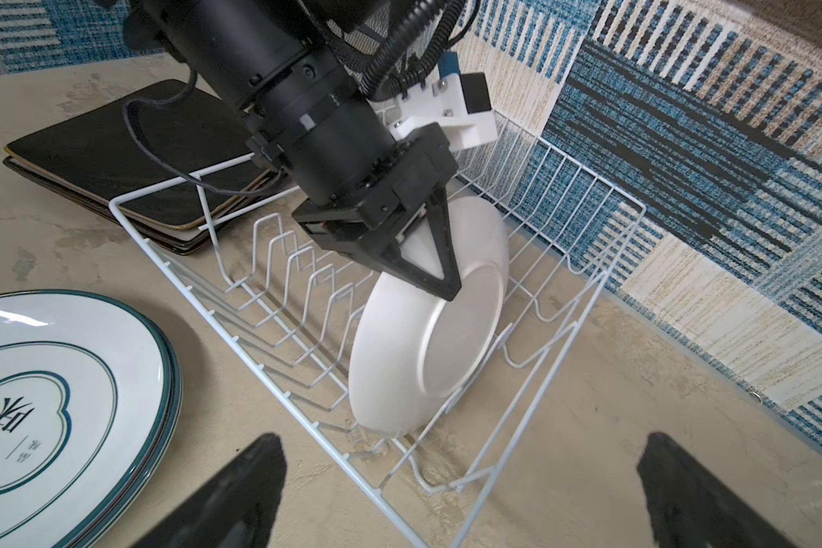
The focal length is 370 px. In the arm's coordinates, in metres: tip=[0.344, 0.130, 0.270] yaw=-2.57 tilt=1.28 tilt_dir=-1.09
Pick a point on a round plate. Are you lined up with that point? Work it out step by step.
Round plate: at (61, 366)
Spot straight below the gripper: below the picture
Gap right in the picture ~ -0.258 m
Gap up in the picture ~ 0.118 m
Picture right, in the arm's axes = (cos(yaw), sin(yaw)) = (cos(-2.57), sin(-2.57)) = (-0.841, -0.541)
Picture up, in the arm's axes = (-sin(yaw), cos(yaw)) = (0.541, -0.841)
Move = gap right * picture right + gap up * picture up = -0.258 * (-0.841, -0.541) + 0.118 * (0.541, -0.841) = (0.281, 0.040) m
New position = tip + move = (0.344, 0.130) + (0.281, 0.040) = (0.625, 0.170) m
Length of the move = sqrt(0.281**2 + 0.040**2) = 0.284 m
Lined up (within 0.02 m)? 0.284 >= 0.02, so no
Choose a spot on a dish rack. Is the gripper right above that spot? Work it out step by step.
Dish rack: at (279, 293)
Spot straight below the gripper: below the picture
Gap right in the picture ~ -0.130 m
Gap up in the picture ~ 0.220 m
Picture right, in the arm's axes = (cos(yaw), sin(yaw)) = (cos(-2.57), sin(-2.57)) = (-0.841, -0.541)
Picture up, in the arm's axes = (-sin(yaw), cos(yaw)) = (0.541, -0.841)
Move = gap right * picture right + gap up * picture up = -0.130 * (-0.841, -0.541) + 0.220 * (0.541, -0.841) = (0.228, -0.115) m
New position = tip + move = (0.344, 0.130) + (0.228, -0.115) = (0.572, 0.015) m
Length of the move = sqrt(0.228**2 + (-0.115)**2) = 0.255 m
Lined up (within 0.02 m)? 0.255 >= 0.02, so no
